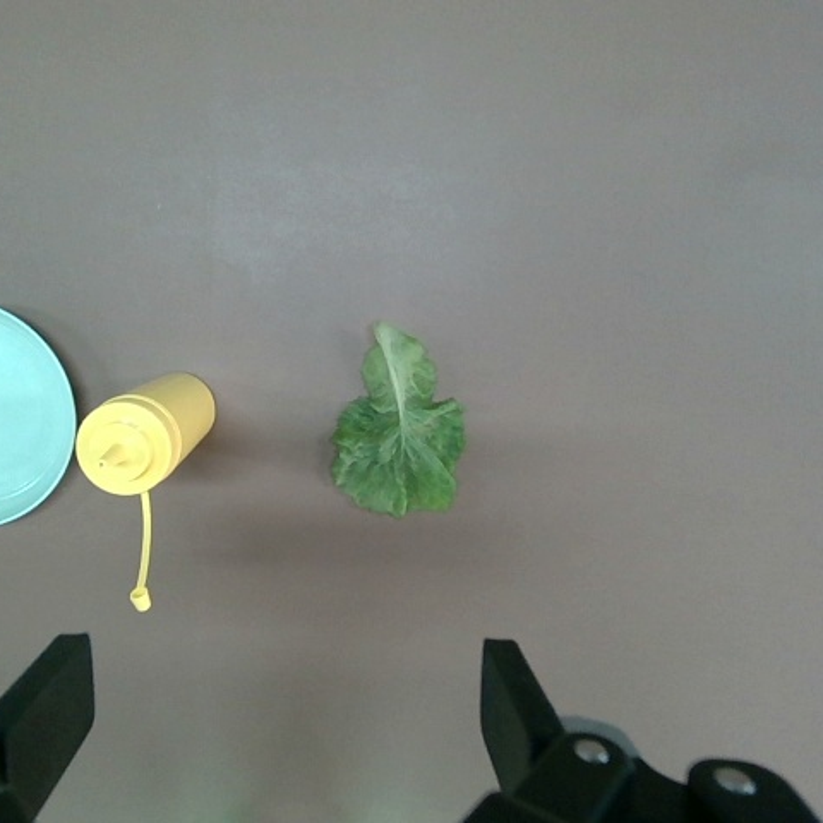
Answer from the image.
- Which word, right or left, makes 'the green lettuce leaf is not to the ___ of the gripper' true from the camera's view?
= left
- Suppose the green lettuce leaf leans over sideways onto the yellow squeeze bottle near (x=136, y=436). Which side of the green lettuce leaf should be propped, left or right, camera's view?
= left
